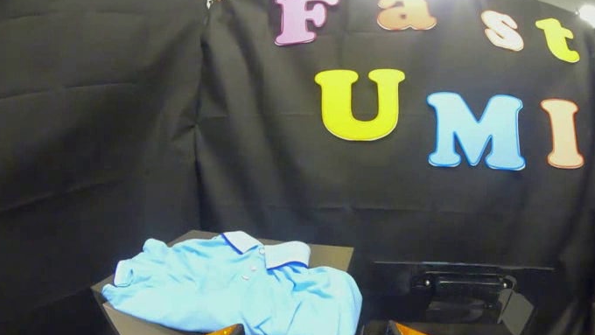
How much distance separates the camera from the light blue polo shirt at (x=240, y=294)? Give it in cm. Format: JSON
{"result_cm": 31.9}
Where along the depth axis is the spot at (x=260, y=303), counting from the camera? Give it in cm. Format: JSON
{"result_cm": 30.3}
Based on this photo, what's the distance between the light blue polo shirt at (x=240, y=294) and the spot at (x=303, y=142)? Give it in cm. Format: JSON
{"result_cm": 79.7}
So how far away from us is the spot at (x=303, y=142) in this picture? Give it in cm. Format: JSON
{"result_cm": 105.7}
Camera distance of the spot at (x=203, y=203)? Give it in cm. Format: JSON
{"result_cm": 106.3}
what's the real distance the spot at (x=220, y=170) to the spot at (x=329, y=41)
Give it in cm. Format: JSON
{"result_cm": 70.9}
